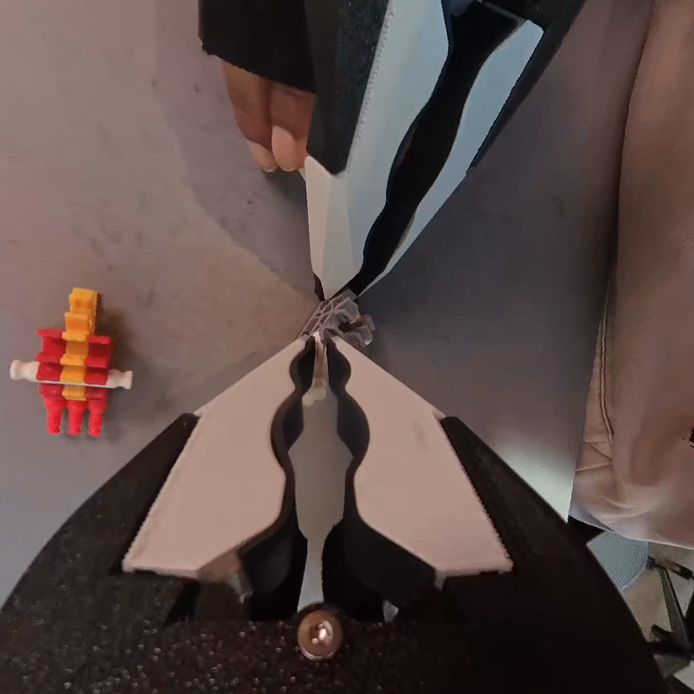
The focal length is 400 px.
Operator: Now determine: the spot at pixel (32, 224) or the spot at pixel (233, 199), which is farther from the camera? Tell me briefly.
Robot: The spot at pixel (233, 199) is the more distant one.
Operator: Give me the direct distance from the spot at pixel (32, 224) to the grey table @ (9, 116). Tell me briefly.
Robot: Roughly 3.1cm.
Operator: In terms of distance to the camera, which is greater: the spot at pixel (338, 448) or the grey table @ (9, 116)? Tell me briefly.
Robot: The spot at pixel (338, 448) is farther.
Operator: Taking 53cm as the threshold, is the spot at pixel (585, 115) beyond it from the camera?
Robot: No.
